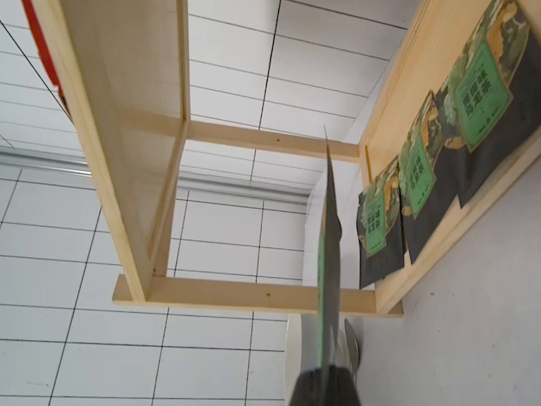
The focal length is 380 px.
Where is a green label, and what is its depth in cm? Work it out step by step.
Pixel: (374, 206)
Edges: (372, 197), (374, 253)
Span in pixels = √((374 - 372)² + (253 - 197)²) = 56 px
Real span ≈ 4.9 cm
Depth = focal length × real span / span in pixels = 380 × 4.9 / 56 = 33.3 cm
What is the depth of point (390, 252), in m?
0.305
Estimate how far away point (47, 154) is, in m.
0.776
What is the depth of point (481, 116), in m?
0.207
